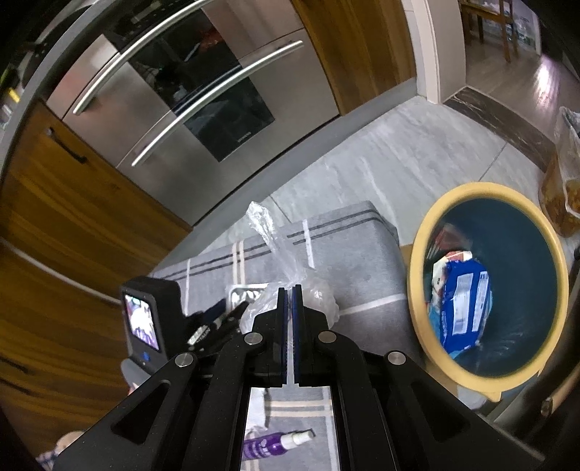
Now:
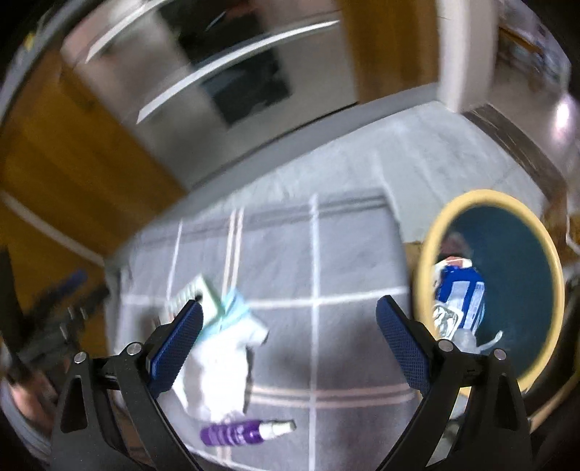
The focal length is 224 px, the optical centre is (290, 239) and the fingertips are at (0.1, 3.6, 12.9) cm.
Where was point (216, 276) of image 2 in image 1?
[226, 305]
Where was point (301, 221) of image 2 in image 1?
[297, 244]
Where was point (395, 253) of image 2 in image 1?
[387, 262]
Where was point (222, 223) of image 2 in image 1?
[226, 254]
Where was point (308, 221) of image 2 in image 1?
[304, 243]
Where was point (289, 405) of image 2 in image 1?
[306, 416]
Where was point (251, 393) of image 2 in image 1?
[271, 409]
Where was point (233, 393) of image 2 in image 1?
[254, 410]
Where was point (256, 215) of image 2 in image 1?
[255, 243]
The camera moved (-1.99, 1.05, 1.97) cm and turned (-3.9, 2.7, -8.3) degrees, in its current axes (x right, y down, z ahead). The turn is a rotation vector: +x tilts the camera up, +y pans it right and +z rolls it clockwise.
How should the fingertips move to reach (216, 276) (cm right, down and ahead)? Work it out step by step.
In image 1: (226, 305)
Lens distortion: small
Corrected for the turn = (226, 305) rotated by (3.9, -2.7, 8.3) degrees = (208, 279)
Shift in x = 208 - 216 = -8 px, too small to triangulate
Depth ≈ 31.4 cm
Right of the camera ≈ -10.9 cm
Down from the camera ≈ 5.5 cm
From the fingertips = (right, down, depth) - fingertips = (-10.9, 5.5, 31.4) - (0.1, 3.6, 12.9) = (-11.0, 1.9, 18.5) cm
Between the fingers? no
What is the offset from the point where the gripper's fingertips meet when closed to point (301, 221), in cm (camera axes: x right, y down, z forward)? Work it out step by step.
In image 1: (297, 244)
Lens distortion: small
Corrected for the turn = (297, 244) rotated by (3.9, -2.7, 8.3) degrees = (287, 229)
Shift in x = 287 - 301 = -14 px
Pixels from centre = 287 - 290 = -3 px
Depth = (focal length × move right - pixels from centre × move ahead) / shift = (224 × (-1.99) - (-3) × 1.97) / (-14) = (-445.76 - (-5.91)) / (-14) = -439.85 / (-14) = 31.4 cm
Right of the camera = (x - centre x) × depth / focal length = (301 - 290) × 31.4 / 224 = 1.5 cm
Down from the camera = (y - centre y) × depth / focal length = (221 - 239) × 31.4 / 224 = -2.5 cm
From the fingertips = (right, down, depth) - fingertips = (1.5, -2.5, 31.4) - (0.1, 3.6, 12.9) = (1.4, -6.1, 18.5) cm
Between the fingers? no
